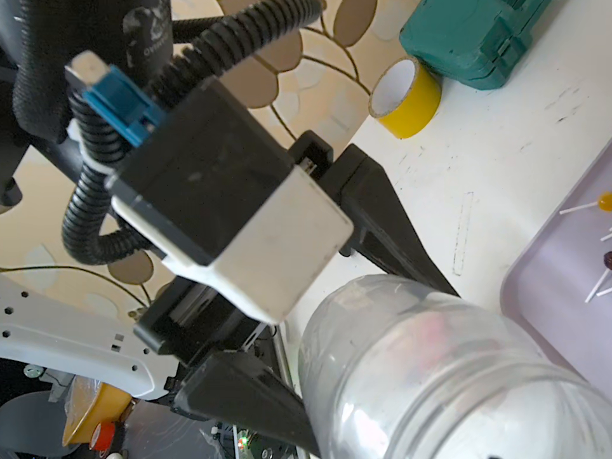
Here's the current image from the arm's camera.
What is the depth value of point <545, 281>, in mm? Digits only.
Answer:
326
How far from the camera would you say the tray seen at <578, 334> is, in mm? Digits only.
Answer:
291
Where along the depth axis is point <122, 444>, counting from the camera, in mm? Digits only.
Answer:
937
